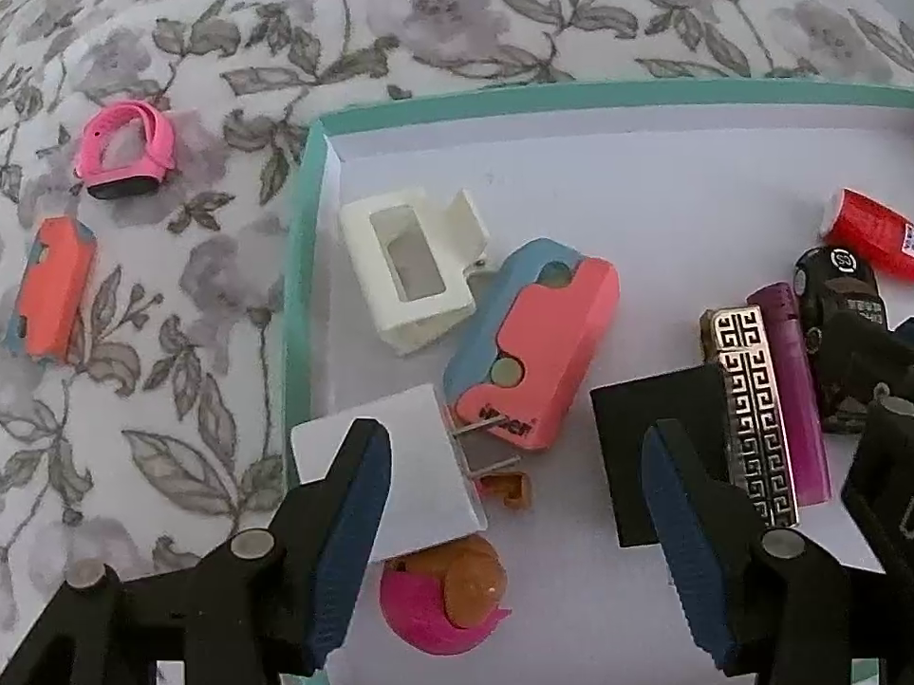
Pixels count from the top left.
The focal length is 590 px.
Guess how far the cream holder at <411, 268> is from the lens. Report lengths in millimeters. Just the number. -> 197
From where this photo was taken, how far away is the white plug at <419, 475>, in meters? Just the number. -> 0.142
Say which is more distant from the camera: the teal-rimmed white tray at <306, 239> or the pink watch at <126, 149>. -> pink watch
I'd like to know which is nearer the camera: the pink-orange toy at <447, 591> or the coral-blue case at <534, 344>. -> pink-orange toy
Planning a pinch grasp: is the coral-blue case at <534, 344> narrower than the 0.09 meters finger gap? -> yes
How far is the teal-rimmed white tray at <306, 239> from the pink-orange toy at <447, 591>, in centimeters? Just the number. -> 13.4
